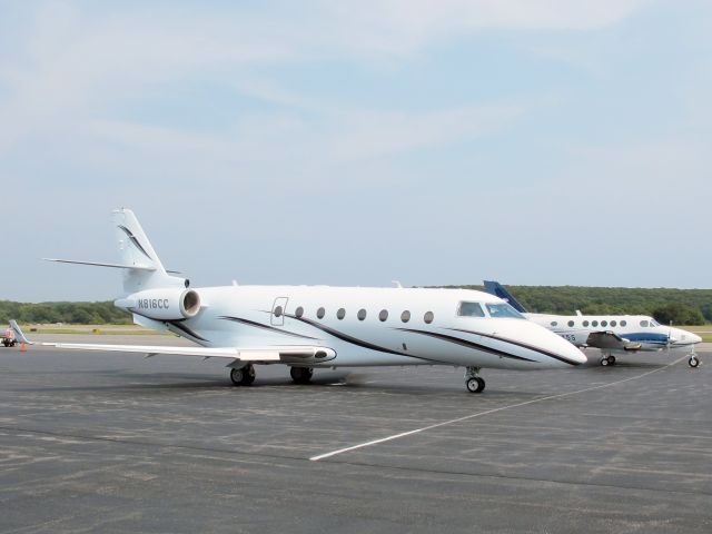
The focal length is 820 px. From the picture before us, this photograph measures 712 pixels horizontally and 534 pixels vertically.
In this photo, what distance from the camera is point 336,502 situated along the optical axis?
312 inches

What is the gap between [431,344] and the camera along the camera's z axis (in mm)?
20281

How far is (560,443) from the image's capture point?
11.9 m

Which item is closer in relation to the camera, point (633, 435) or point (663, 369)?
point (633, 435)

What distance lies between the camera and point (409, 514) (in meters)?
7.47

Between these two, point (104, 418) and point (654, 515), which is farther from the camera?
point (104, 418)

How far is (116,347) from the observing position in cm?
2002

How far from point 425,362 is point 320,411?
17.4ft

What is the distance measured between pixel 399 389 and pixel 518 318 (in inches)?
152

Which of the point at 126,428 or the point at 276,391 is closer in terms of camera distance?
the point at 126,428

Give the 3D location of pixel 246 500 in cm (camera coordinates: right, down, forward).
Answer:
(-108, 229, 803)

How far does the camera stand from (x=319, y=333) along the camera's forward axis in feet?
73.9

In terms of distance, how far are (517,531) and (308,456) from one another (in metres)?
4.16

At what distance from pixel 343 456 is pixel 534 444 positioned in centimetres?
299

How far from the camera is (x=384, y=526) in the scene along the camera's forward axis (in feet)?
23.0

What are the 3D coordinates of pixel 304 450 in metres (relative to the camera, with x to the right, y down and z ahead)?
(-0.70, 2.49, 11.12)

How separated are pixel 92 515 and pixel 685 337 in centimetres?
3328

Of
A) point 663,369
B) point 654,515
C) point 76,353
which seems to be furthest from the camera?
point 76,353

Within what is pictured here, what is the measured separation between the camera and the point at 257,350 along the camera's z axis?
866 inches

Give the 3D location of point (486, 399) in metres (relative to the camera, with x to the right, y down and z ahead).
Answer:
(2.97, 3.02, 18.56)

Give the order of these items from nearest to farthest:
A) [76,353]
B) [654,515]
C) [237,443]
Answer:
[654,515]
[237,443]
[76,353]

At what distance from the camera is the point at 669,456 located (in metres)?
10.8

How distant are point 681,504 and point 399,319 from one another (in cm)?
1316
